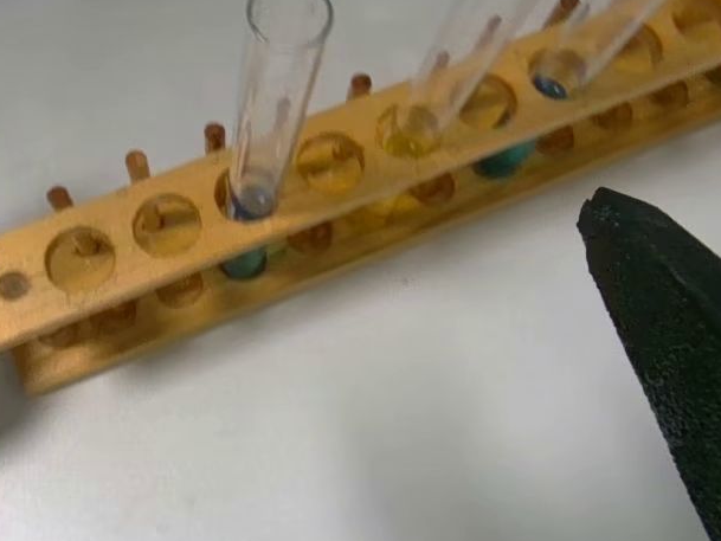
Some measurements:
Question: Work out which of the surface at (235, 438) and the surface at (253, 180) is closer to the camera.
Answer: The surface at (253, 180)

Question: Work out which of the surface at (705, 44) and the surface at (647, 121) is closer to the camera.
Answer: The surface at (705, 44)

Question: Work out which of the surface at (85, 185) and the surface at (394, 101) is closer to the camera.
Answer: The surface at (394, 101)

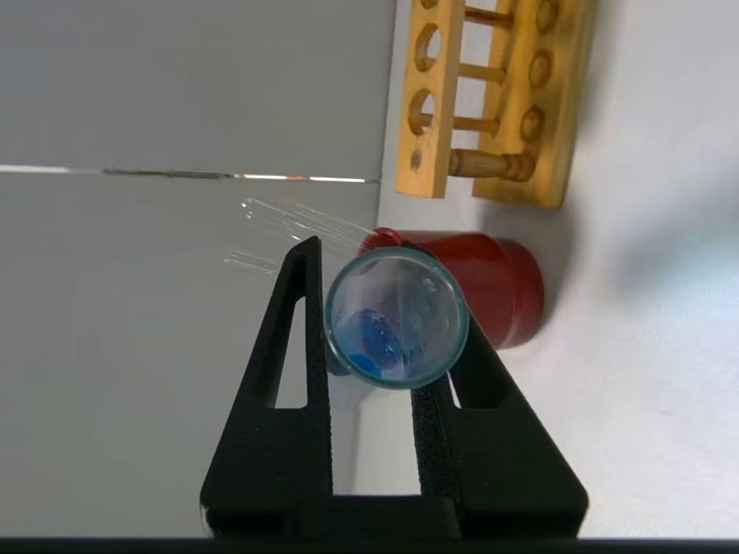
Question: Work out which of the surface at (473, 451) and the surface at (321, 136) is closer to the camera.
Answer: The surface at (473, 451)

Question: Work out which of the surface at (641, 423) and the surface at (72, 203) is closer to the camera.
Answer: The surface at (641, 423)

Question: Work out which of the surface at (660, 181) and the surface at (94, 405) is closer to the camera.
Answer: The surface at (660, 181)

